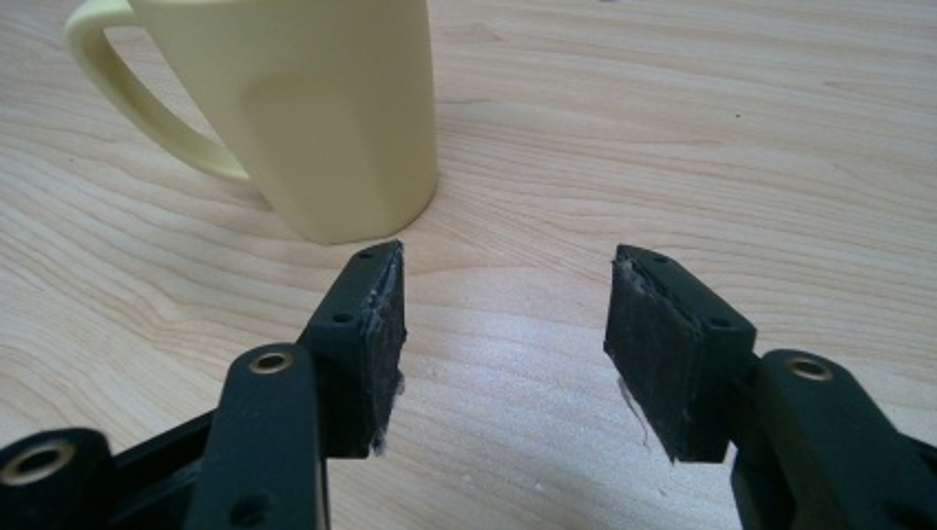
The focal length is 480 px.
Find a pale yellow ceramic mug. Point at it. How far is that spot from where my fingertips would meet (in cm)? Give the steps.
Where the fingertips would meet: at (505, 292), depth ≈ 11.2 cm
Pale yellow ceramic mug: at (303, 71), depth ≈ 13.0 cm
Ahead = object depth − fingertip depth = 13.0 − 11.2 = 1.8 cm
Right of the fingertips ≈ -5.3 cm
Down from the fingertips ≈ -5.9 cm
Straight-line distance = √(ahead² + right² + down²) = √(1.8² + (-5.3)² + (-5.9)²) = 8.1 cm
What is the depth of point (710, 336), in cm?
7.2
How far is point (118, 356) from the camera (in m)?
0.175
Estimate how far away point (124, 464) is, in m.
0.062
